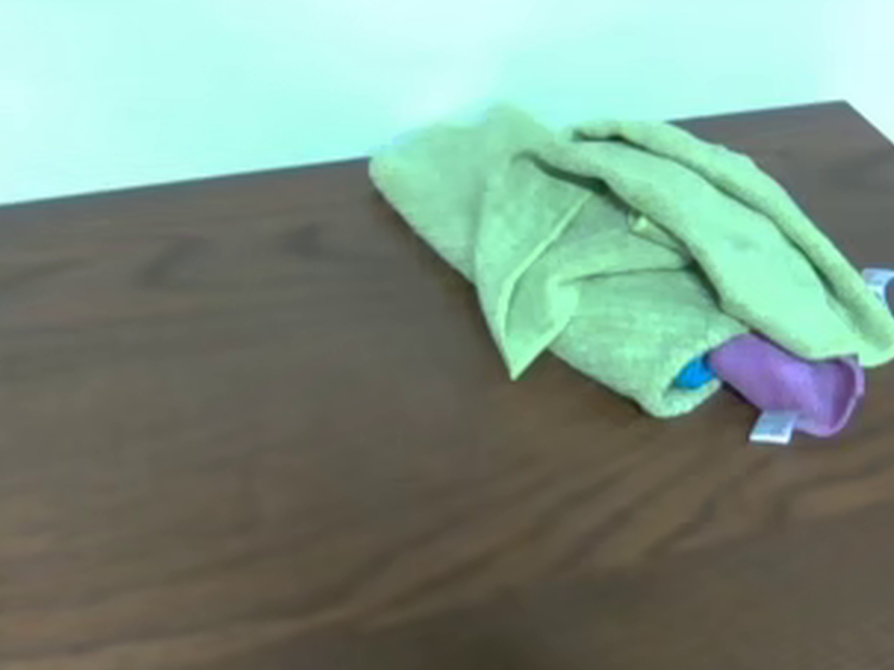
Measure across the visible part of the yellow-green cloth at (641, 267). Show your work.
True span ≈ 24.6 cm
Opposite edges: (432, 245), (875, 292)
Span in pixels = √((875 - 432)² + (292 - 245)²) = 445 px
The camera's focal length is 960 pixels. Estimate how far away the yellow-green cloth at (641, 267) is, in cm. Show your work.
Depth = focal length × true span / span in pixels = 960 × 24.6 / 445 = 53.1 cm
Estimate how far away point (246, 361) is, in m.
0.52
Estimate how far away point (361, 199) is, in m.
0.62
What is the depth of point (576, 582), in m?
0.44
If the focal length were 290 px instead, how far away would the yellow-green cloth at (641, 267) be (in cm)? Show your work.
Depth = focal length × true span / span in pixels = 290 × 24.6 / 445 = 16.0 cm
